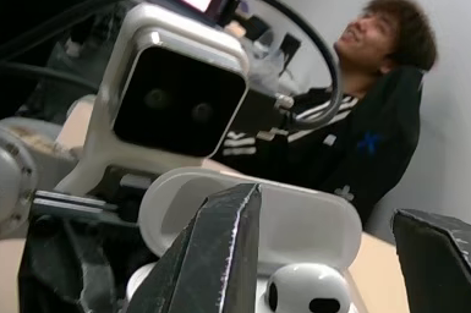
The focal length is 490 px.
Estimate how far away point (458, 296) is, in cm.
7.3
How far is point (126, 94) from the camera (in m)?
0.17
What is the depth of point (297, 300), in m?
0.11
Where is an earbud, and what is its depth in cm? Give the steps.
Position in the image: (307, 295)
Edges: (268, 297), (350, 297)
Apparent size = 350 − 268 = 82 px
True size ≈ 1.8 cm
Depth = focal length × true size ÷ apparent size = 490 × 1.8 ÷ 82 = 10.8 cm
